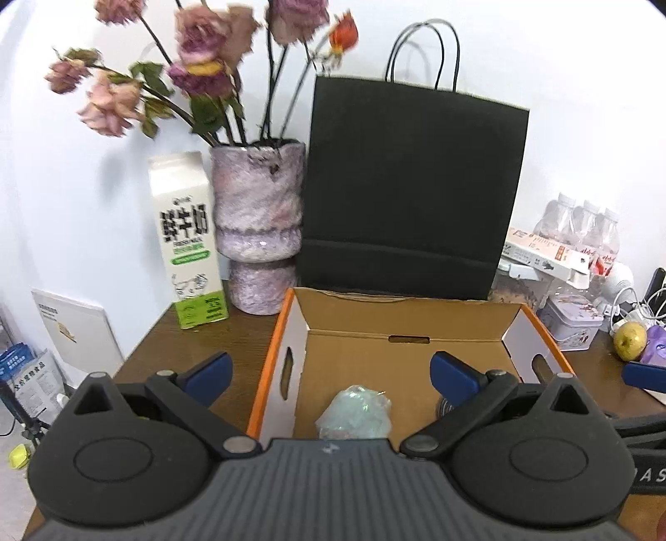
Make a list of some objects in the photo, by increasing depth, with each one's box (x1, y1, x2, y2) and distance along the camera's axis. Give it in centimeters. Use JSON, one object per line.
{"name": "dried pink flower", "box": [176, 5, 231, 65], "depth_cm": 17.9}
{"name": "dried pink flower", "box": [219, 5, 260, 70], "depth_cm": 19.7}
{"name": "dried pink flower", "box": [271, 0, 329, 46], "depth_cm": 20.0}
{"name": "dried pink flower", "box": [78, 71, 144, 137], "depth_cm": 20.8}
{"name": "dried pink flower", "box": [168, 62, 234, 99], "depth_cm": 23.4}
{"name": "crumpled plastic bag", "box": [316, 385, 392, 440], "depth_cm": 24.2}
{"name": "white milk carton", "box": [149, 152, 228, 329], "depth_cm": 31.9}
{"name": "white cardboard box", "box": [502, 227, 589, 289], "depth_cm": 32.9}
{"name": "black paper bag", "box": [297, 76, 529, 299], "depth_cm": 33.4}
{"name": "purple stone vase", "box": [211, 142, 305, 263], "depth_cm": 35.2}
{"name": "clear plastic container", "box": [488, 258, 564, 312], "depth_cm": 38.4}
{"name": "clear plastic bottle", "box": [569, 200, 599, 248], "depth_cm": 39.3}
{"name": "orange cardboard box", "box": [247, 288, 573, 448], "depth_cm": 39.3}
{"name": "clear plastic bottle", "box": [534, 193, 575, 245], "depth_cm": 40.6}

